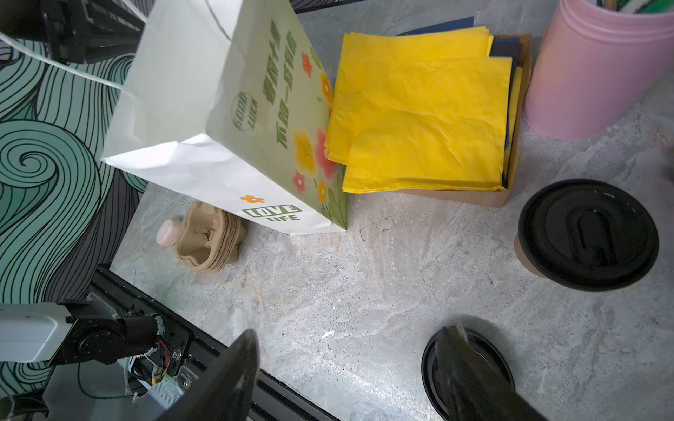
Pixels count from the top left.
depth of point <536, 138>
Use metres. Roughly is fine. ~0.32 metres
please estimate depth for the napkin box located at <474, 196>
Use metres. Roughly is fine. ~0.30 metres
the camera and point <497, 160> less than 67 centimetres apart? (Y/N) Y
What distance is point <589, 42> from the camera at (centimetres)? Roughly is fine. ~20 centimetres
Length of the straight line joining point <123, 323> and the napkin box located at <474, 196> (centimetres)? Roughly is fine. ~59 centimetres
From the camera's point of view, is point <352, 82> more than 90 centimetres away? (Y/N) N
